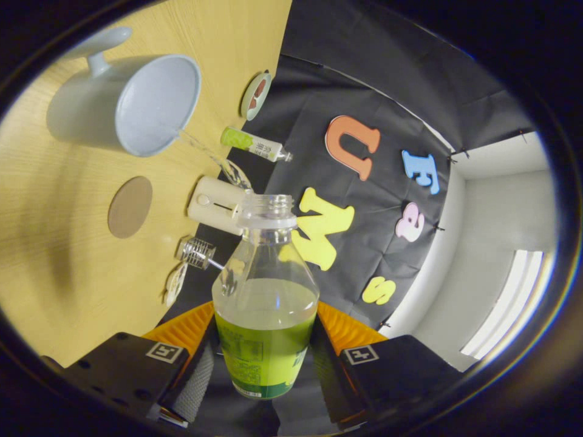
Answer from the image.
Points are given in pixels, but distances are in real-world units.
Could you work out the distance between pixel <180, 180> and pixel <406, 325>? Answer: ~176 cm
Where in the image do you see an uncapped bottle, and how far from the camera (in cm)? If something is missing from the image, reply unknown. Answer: <265, 304>, 9 cm
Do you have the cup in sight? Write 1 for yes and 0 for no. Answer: 1
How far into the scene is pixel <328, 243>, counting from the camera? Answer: ~90 cm
